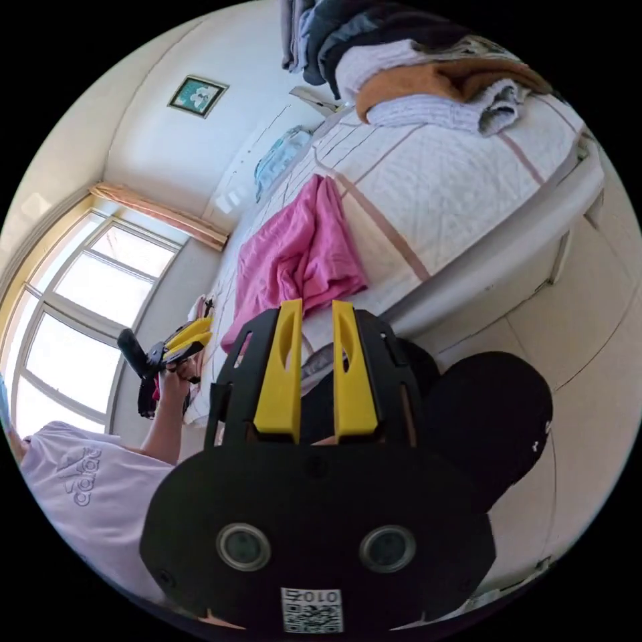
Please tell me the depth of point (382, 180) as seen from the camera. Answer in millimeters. Maybe 169 mm.
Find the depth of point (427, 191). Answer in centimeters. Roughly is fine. Looks like 13 cm.
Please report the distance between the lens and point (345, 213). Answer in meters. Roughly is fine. Point (345, 213) sits about 0.21 m away.
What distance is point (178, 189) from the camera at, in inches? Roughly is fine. About 56 in from the camera.
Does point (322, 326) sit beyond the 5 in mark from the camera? yep
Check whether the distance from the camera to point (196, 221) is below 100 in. yep
